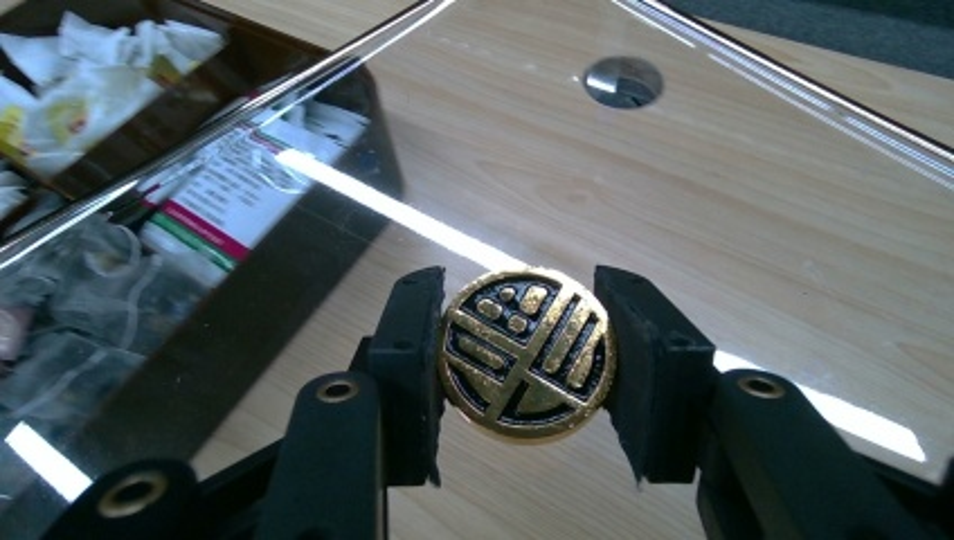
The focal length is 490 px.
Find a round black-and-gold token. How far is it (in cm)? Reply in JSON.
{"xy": [527, 347], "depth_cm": 8.8}
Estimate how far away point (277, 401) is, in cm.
22.3
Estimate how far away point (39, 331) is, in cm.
19.5
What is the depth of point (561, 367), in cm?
8.6
